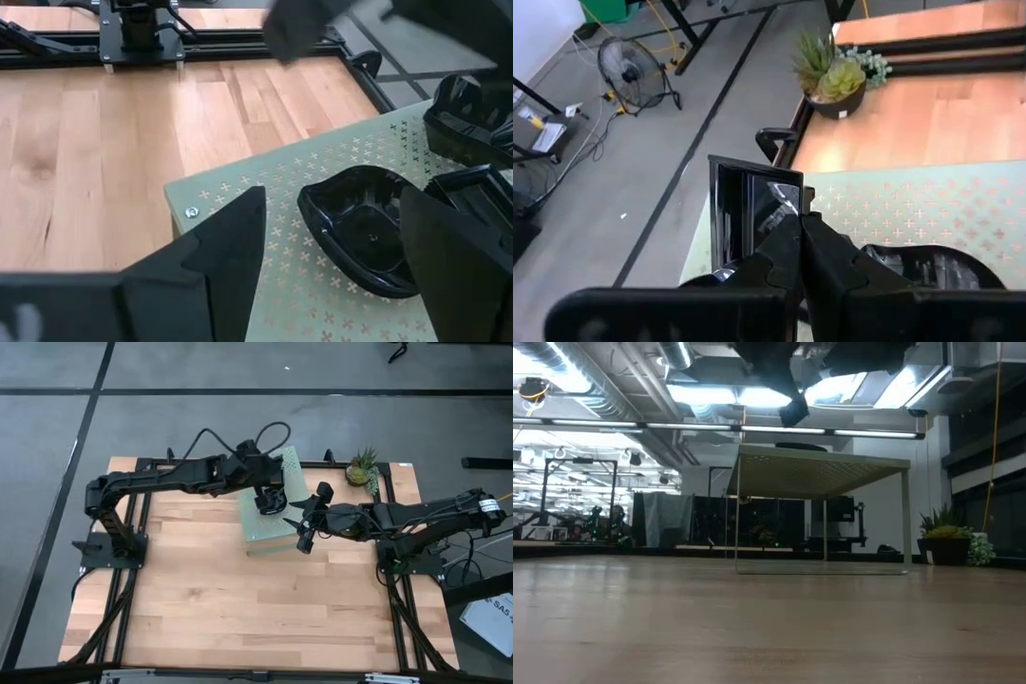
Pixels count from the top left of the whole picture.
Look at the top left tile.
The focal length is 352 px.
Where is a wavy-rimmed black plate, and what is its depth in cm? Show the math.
Pixel: (368, 225)
Edge pixels: (351, 167), (361, 286)
Size in pixels = sqrt((361 - 351)^2 + (286 - 167)^2) = 119 px
True size ≈ 8.1 cm
Depth = focal length * true size / size in pixels = 352 * 8.1 / 119 = 24.0 cm
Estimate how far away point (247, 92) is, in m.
0.575
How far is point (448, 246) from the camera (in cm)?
7.7
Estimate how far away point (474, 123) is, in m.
0.341
